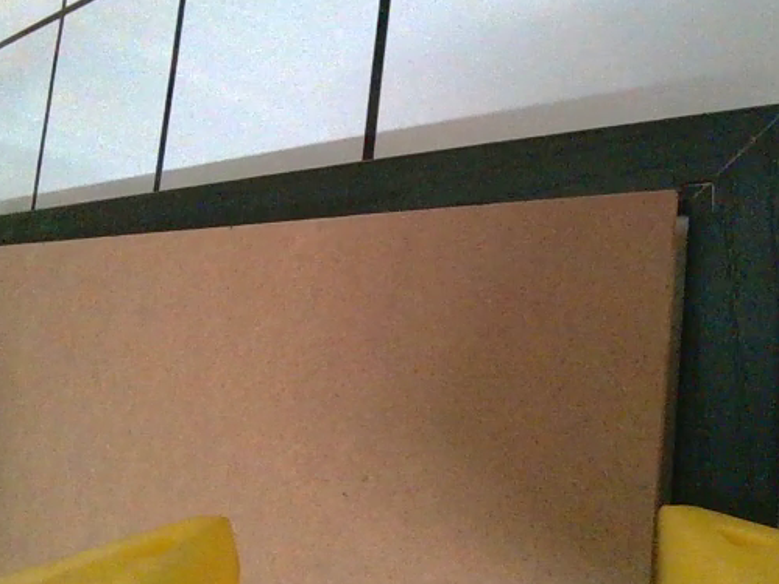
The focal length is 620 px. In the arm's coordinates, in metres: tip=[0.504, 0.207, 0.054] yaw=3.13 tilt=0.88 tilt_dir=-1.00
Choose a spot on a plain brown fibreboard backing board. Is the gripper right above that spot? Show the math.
Plain brown fibreboard backing board: at (415, 401)
Spot straight below the gripper: (503, 531)
Offset right in the image ≈ -0.018 m
Offset up in the image ≈ 0.025 m
Image right, in the arm's axes = (cos(yaw), sin(yaw)) = (cos(3.13), sin(3.13)) = (-1.000, 0.012)
Image up, in the arm's axes = (-sin(yaw), cos(yaw)) = (-0.012, -1.000)
Move = offset right * image right + offset up * image up = -0.018 * (-1.000, 0.012) + 0.025 * (-0.012, -1.000) = (0.018, -0.025) m
New position = tip + move = (0.504, 0.207) + (0.018, -0.025) = (0.522, 0.182) m
Distance to move = sqrt(0.018^2 + (-0.025)^2) = 0.031 m
Lined up (within 0.02 m)? 0.031 >= 0.02, so no
